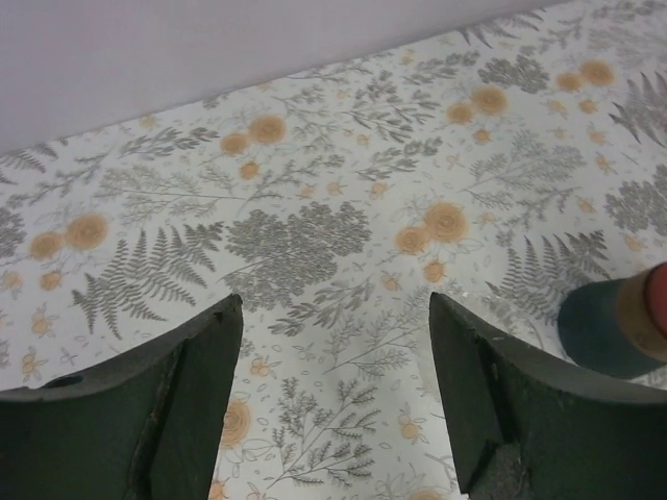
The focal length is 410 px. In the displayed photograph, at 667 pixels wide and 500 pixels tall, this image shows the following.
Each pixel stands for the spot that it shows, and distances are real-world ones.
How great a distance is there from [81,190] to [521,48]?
542 mm

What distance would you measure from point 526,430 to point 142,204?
431 millimetres

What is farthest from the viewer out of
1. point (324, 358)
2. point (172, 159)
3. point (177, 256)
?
point (172, 159)

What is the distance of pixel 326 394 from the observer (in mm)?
359

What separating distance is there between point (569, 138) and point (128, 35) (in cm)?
47.2

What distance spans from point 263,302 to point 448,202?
21.6cm

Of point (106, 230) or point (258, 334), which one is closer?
point (258, 334)

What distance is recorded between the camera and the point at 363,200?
0.428m

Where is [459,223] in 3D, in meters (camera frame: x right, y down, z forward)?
(0.123, -0.029, 0.420)

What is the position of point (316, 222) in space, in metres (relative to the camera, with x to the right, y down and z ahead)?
(-0.024, -0.029, 0.418)

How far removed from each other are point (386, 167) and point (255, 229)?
0.155 meters

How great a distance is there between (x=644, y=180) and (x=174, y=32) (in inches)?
20.25

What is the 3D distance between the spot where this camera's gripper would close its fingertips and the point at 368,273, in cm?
25.2

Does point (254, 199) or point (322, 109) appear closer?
point (254, 199)

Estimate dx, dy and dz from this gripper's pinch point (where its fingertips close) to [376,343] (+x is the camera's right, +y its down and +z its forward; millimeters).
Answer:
(36, 65, 227)

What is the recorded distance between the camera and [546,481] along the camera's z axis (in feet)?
0.226

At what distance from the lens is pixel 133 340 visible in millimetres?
373

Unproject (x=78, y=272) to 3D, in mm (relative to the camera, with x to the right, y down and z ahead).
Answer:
(-255, 21, 395)

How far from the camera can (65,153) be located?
1.452 feet

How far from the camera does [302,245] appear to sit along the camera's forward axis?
409 mm

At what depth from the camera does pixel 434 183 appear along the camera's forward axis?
436 millimetres

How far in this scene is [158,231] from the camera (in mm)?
411

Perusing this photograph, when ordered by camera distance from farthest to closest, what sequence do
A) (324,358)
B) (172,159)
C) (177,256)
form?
(172,159) > (177,256) > (324,358)

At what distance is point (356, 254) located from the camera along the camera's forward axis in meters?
0.407

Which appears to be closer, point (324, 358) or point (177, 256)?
point (324, 358)

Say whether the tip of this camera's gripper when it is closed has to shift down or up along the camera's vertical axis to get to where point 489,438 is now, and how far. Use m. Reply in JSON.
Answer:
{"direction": "down", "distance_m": 0.022}

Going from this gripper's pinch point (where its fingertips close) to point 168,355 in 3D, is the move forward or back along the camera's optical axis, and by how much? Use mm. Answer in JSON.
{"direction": "back", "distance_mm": 59}
